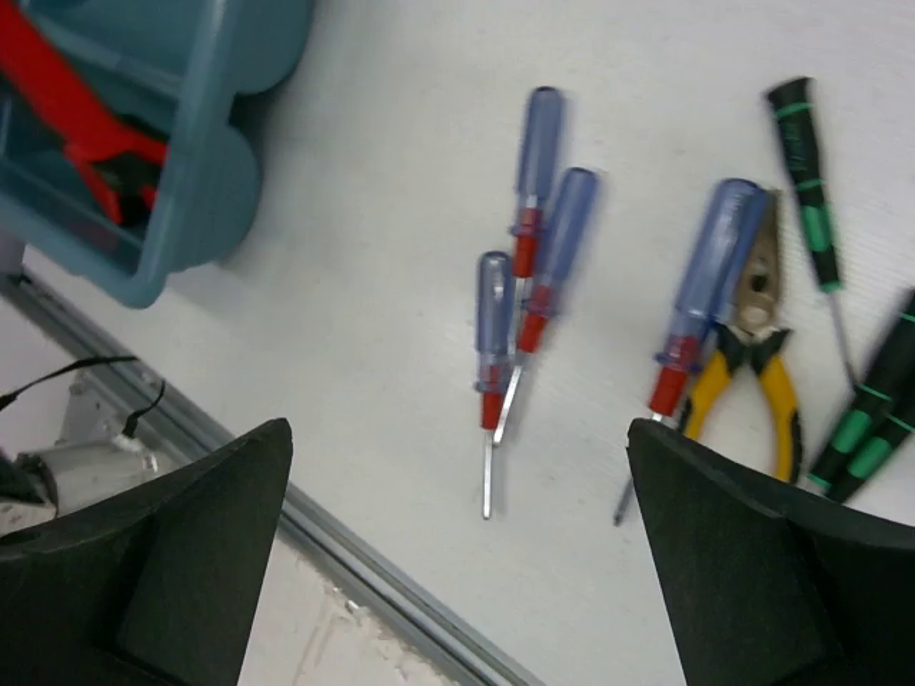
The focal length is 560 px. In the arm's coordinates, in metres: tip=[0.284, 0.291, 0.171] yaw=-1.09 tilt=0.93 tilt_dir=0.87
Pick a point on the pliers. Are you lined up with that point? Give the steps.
Pliers: at (751, 339)
Going straight down, the gripper lands at: (607, 385)
Error right in the image ≈ 0.072 m
Error up in the image ≈ 0.025 m
Image right, in the arm's axes = (cos(yaw), sin(yaw)) = (cos(-1.09), sin(-1.09)) = (0.462, -0.887)
Image up, in the arm's axes = (-sin(yaw), cos(yaw)) = (0.887, 0.462)
Move = error right × image right + error up × image up = 0.072 × (0.462, -0.887) + 0.025 × (0.887, 0.462) = (0.055, -0.052) m
Target = tip + move = (0.284, 0.291) + (0.055, -0.052) = (0.339, 0.239) m
Length of the move = √(0.055² + (-0.052)²) = 0.076 m
Lined up (within 0.02 m)? 0.076 ≥ 0.02, so no
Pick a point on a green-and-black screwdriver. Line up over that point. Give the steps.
Green-and-black screwdriver: at (792, 110)
Going straight down, the gripper lands at: (607, 385)
Error right in the image ≈ 0.089 m
Error up in the image ≈ 0.127 m
Image right, in the arm's axes = (cos(yaw), sin(yaw)) = (cos(-1.09), sin(-1.09)) = (0.462, -0.887)
Image up, in the arm's axes = (-sin(yaw), cos(yaw)) = (0.887, 0.462)
Move = error right × image right + error up × image up = 0.089 × (0.462, -0.887) + 0.127 × (0.887, 0.462) = (0.154, -0.020) m
Target = tip + move = (0.284, 0.291) + (0.154, -0.020) = (0.438, 0.271) m
Length of the move = √(0.154² + (-0.020)²) = 0.155 m
Lined up already (within 0.02 m)? 0.155 ≥ 0.02, so no
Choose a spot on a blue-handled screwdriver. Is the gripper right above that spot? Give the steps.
Blue-handled screwdriver: at (574, 207)
Going straight down, the gripper lands at: (607, 385)
Error right in the image ≈ -0.012 m
Error up in the image ≈ 0.095 m
Image right, in the arm's axes = (cos(yaw), sin(yaw)) = (cos(-1.09), sin(-1.09)) = (0.462, -0.887)
Image up, in the arm's axes = (-sin(yaw), cos(yaw)) = (0.887, 0.462)
Move = error right × image right + error up × image up = -0.012 × (0.462, -0.887) + 0.095 × (0.887, 0.462) = (0.079, 0.055) m
Target = tip + move = (0.284, 0.291) + (0.079, 0.055) = (0.363, 0.346) m
Length of the move = √(0.079² + 0.055²) = 0.096 m
Lined up (within 0.02 m)? 0.096 ≥ 0.02, so no
